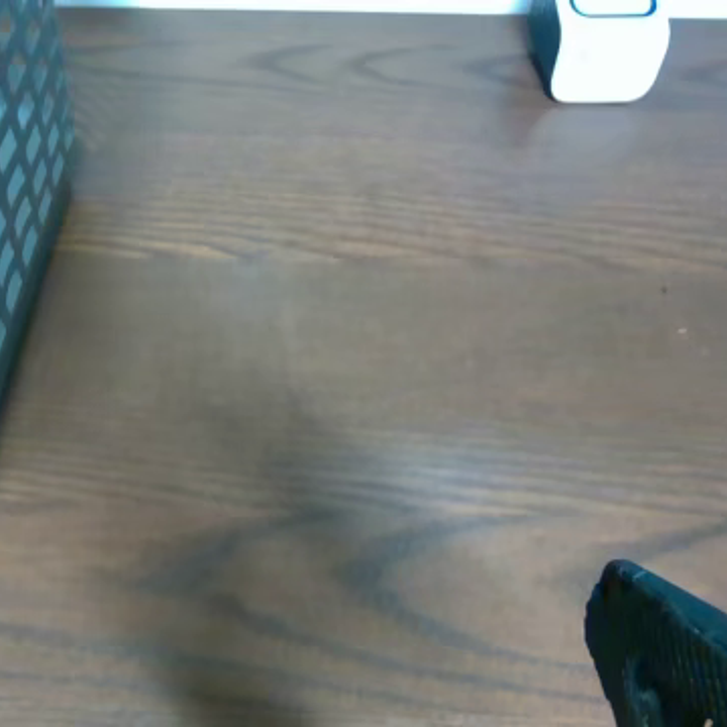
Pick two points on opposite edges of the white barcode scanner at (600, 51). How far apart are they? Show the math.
Actual size: about 10.3 cm
Edges: (534, 51), (665, 51)
Apparent size = 665 - 534 = 131 px
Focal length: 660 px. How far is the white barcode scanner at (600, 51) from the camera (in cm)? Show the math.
Distance from the camera = focal length * actual size / apparent size = 660 * 10.3 / 131 = 51.9 cm
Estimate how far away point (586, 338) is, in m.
0.415
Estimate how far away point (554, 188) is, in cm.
49.6
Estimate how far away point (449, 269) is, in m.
0.448
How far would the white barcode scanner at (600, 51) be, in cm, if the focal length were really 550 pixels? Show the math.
Distance from the camera = focal length * actual size / apparent size = 550 * 10.3 / 131 = 43.2 cm
